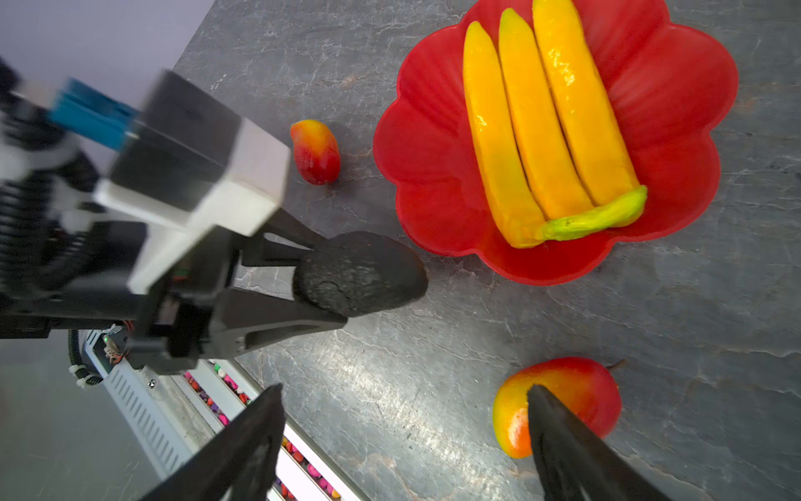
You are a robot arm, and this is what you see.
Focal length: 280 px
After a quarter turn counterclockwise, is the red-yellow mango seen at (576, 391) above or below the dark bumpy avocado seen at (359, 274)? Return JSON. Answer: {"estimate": "above"}
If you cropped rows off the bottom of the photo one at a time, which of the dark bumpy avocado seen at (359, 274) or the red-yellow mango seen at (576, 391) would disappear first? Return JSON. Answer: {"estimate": "the red-yellow mango"}
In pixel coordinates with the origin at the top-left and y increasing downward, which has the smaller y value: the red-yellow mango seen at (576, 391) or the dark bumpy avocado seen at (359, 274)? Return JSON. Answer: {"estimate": "the dark bumpy avocado"}
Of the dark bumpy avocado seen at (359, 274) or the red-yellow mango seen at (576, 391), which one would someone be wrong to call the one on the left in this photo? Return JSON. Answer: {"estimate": "the red-yellow mango"}
